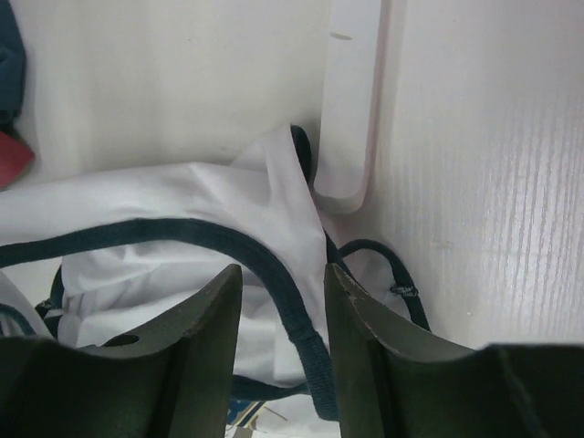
(1) Say the depth of point column 303, row 380.
Solution: 22.1 cm
(2) Is point column 509, row 48 at a shallower depth than point column 9, row 136?
Solution: yes
(3) depth of point column 198, row 87 relative to point column 473, row 256, how much more
Solution: 4.7 cm
(4) Quick check: how far is point column 9, row 136 from point column 509, row 48?
Solution: 41.8 cm
(5) Let me know the depth of point column 284, row 107.
Solution: 23.8 cm
(6) Could you work out the distance between point column 284, row 107 and point column 473, row 256?
Solution: 15.2 cm
(7) Point column 191, row 136 closer than 14 cm to the lens?
Solution: no
